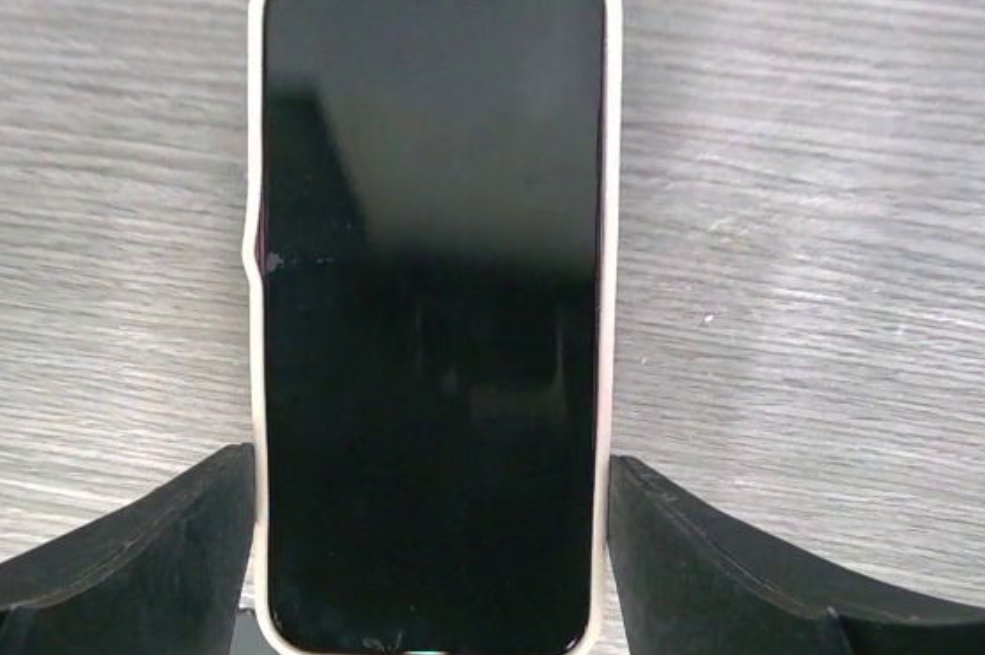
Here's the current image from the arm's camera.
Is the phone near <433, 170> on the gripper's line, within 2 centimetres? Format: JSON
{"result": false}
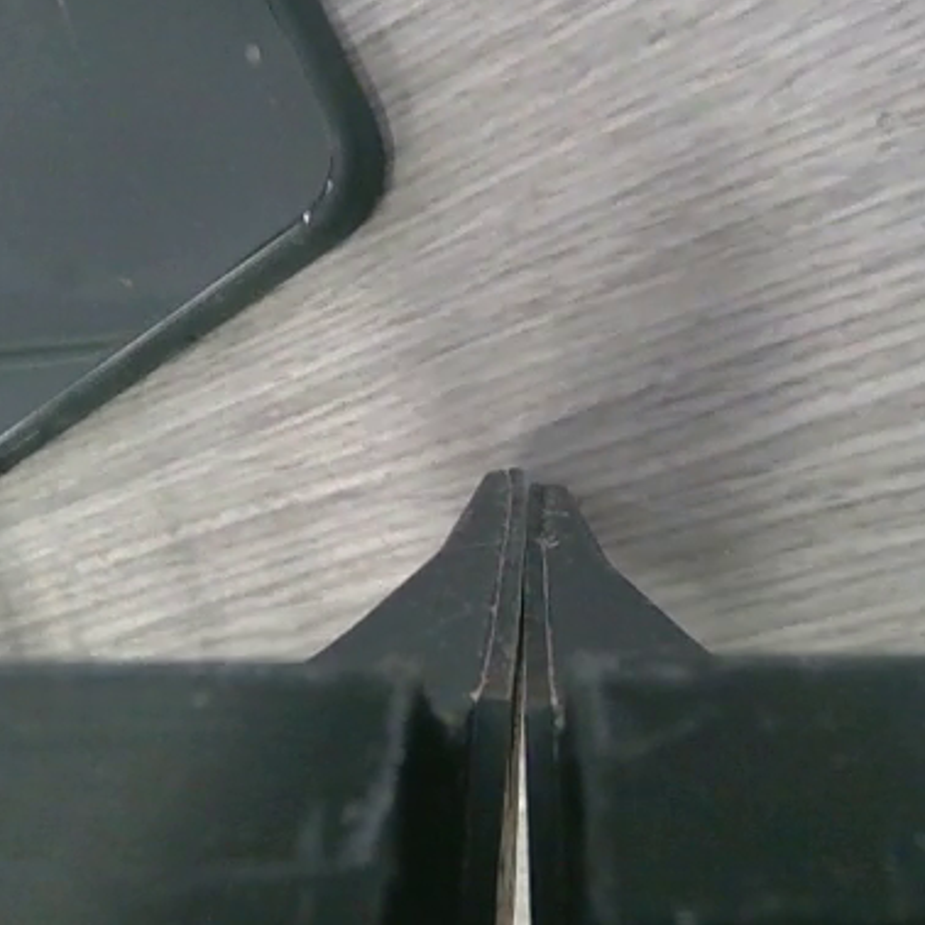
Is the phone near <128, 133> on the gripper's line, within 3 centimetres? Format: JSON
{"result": false}
